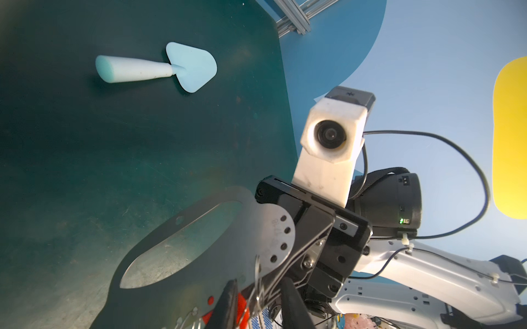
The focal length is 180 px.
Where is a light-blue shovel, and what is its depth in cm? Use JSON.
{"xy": [159, 68], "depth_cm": 26.4}
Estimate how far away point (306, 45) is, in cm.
62.5
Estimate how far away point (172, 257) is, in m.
0.277
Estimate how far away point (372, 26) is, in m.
0.539
